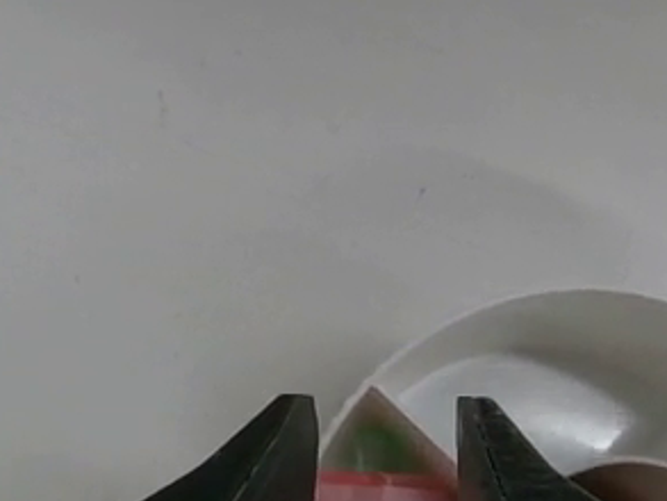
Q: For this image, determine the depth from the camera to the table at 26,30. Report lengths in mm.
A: 348 millimetres
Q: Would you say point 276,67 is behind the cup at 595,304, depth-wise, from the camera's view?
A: Yes
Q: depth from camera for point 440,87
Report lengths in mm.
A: 337 millimetres
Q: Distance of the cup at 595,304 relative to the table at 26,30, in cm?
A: 24.1 centimetres
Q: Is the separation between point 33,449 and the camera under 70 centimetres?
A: Yes
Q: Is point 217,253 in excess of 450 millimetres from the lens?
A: No
